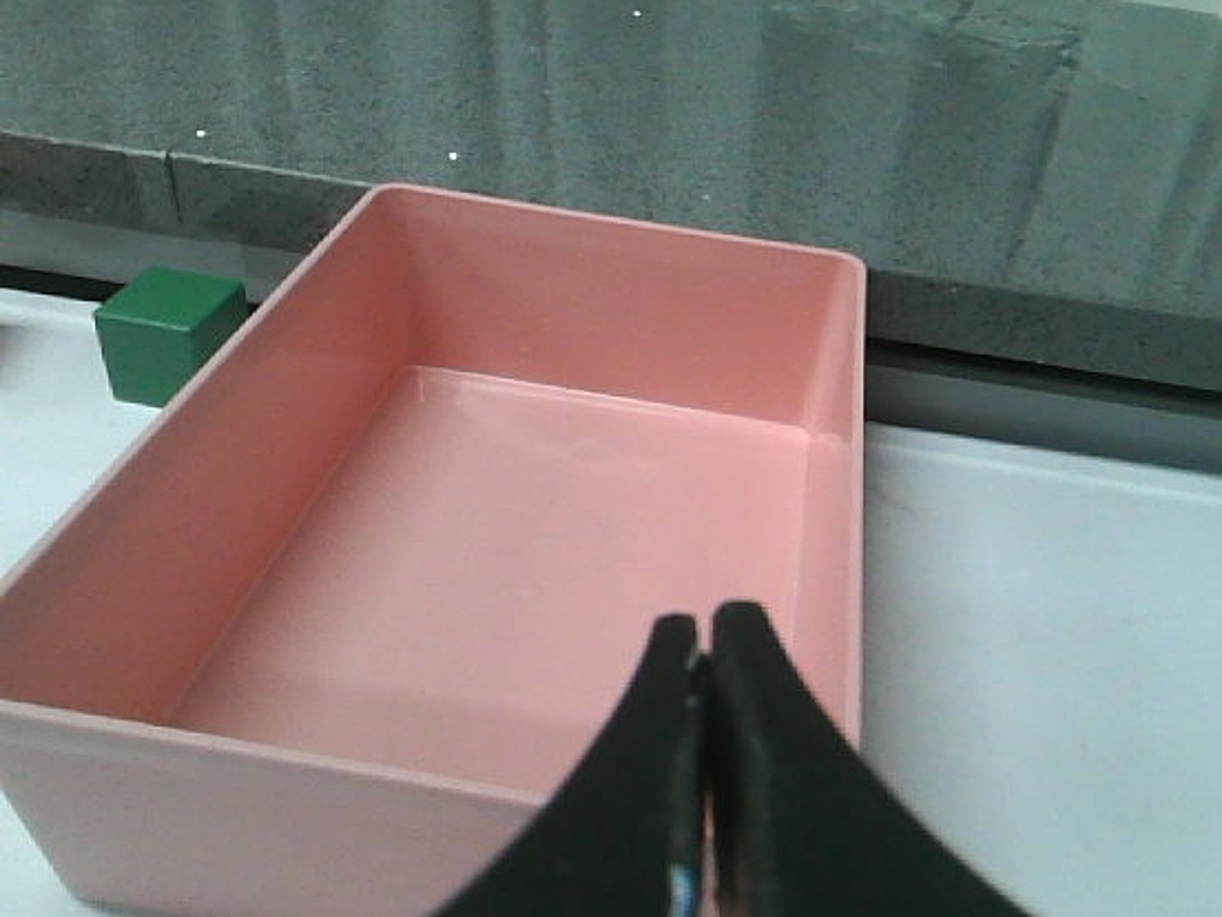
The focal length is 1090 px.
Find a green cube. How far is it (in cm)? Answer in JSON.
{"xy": [164, 324], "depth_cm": 50.8}
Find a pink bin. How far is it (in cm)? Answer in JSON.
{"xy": [333, 630], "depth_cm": 42.7}
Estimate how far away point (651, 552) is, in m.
0.484
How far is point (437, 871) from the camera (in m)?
0.293
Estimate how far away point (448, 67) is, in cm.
69.7
